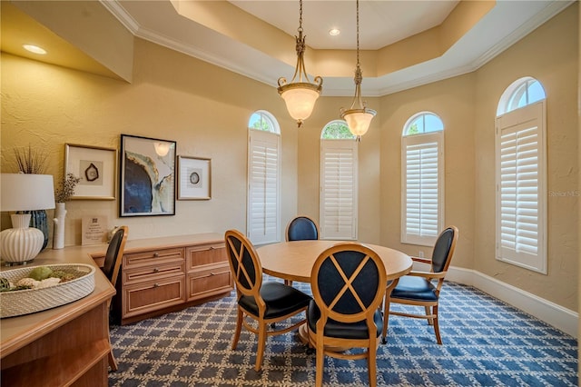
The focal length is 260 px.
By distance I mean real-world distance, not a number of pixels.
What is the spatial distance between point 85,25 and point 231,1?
5.44 ft

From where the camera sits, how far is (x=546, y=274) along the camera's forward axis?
2.82 metres

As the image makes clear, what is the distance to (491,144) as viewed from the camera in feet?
11.9

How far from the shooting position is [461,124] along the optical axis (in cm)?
404

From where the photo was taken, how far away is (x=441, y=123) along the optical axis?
4.25 metres

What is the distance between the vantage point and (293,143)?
4754 millimetres

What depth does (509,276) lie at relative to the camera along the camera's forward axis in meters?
3.30

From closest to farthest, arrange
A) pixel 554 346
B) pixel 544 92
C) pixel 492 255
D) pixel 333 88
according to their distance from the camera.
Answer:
1. pixel 554 346
2. pixel 544 92
3. pixel 492 255
4. pixel 333 88

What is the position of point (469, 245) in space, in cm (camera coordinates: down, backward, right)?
(79, -398, 270)

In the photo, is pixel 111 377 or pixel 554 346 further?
pixel 554 346

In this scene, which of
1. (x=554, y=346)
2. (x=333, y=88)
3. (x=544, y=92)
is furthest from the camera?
(x=333, y=88)

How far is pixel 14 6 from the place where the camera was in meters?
1.87

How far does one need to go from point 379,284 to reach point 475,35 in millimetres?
3380

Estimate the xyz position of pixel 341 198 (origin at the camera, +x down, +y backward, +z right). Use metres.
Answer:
(0.09, -4.86, 0.94)

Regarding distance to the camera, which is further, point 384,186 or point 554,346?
point 384,186

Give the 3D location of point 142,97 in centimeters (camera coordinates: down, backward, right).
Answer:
(-115, -318, -177)

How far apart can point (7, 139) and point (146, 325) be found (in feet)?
7.22

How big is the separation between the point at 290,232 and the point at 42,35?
9.92 feet

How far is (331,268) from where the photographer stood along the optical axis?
168cm

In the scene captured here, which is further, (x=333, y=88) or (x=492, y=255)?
(x=333, y=88)

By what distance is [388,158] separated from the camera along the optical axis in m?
4.76

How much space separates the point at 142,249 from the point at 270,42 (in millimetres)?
3149

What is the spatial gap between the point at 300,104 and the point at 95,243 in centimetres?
260
